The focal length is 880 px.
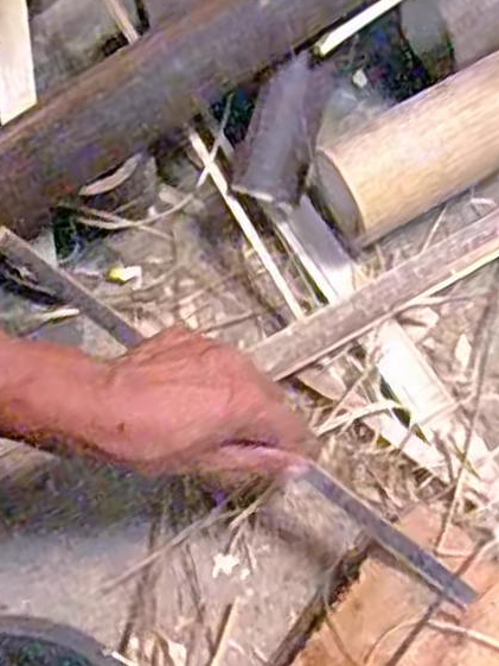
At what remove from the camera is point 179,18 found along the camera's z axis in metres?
0.575

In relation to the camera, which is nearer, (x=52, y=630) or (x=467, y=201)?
(x=52, y=630)

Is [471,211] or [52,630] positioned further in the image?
[471,211]

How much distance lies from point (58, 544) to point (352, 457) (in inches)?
7.91

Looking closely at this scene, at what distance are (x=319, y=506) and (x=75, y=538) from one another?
0.531 ft

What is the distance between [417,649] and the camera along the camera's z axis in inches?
20.03

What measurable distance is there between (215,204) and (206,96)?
77 millimetres

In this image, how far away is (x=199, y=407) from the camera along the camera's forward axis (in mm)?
467

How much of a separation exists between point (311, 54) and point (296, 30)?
0.020 m

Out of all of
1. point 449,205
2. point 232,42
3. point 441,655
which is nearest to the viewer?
point 441,655

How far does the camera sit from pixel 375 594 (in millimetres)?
517

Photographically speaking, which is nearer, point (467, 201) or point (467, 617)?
point (467, 617)

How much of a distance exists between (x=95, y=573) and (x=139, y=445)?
15.2 centimetres

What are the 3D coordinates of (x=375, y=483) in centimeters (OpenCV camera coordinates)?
(8.3, 10.0, 57.3)

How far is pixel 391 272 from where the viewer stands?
60.0 cm

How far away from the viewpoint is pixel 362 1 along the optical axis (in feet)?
1.884

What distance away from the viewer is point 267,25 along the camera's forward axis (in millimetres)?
566

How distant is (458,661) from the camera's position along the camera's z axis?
505 mm

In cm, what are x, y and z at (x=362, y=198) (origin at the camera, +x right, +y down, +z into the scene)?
(7.3, -8.6, 57.3)

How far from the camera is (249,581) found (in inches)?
22.29

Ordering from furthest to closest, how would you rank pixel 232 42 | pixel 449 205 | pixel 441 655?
pixel 449 205 > pixel 232 42 > pixel 441 655

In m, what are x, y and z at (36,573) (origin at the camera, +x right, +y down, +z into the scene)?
(-0.139, 0.157, 0.569)

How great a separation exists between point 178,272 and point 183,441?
0.182 metres
